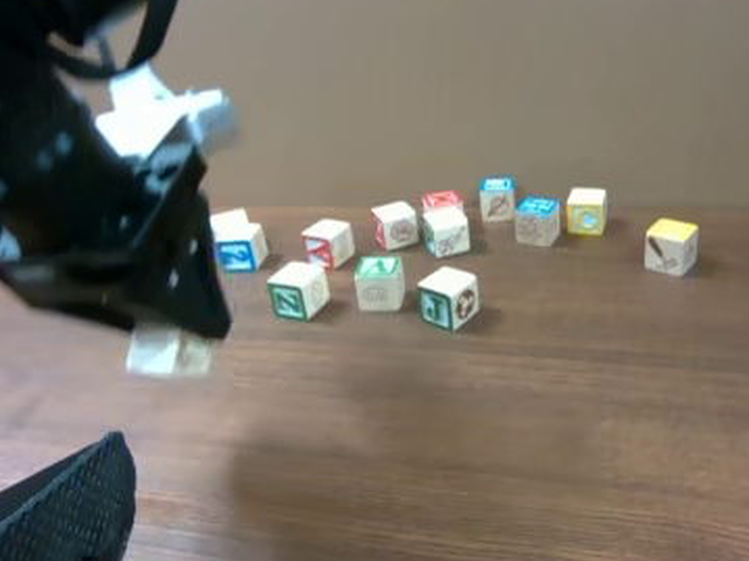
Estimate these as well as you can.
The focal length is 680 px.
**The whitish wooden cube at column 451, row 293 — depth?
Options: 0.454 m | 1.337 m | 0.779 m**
0.454 m

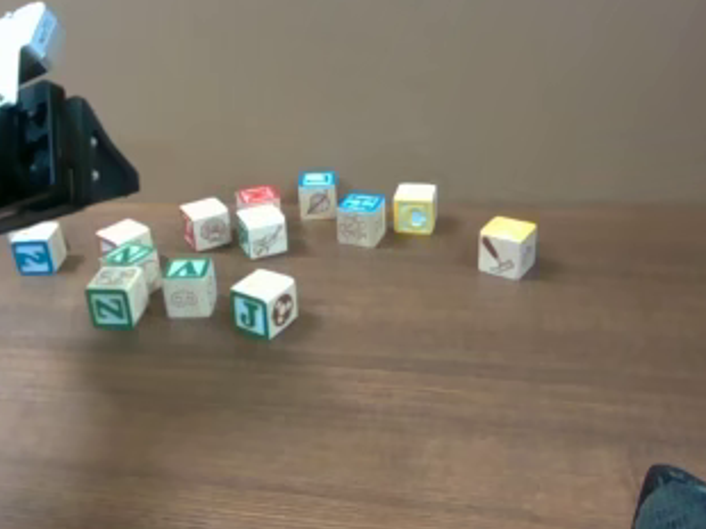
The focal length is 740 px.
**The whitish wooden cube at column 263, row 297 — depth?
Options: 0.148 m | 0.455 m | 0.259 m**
0.455 m

